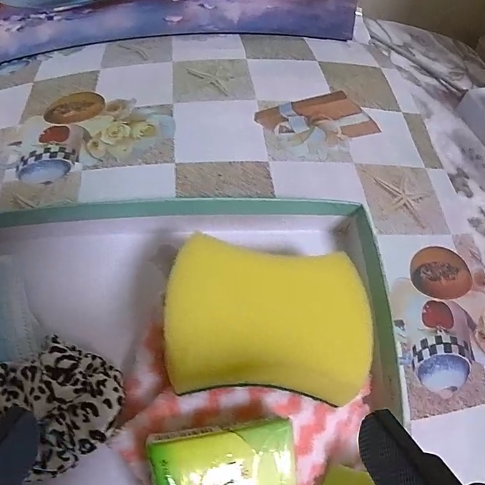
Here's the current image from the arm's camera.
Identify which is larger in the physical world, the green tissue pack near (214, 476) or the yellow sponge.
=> yellow sponge
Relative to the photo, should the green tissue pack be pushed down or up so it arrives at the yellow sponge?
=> up
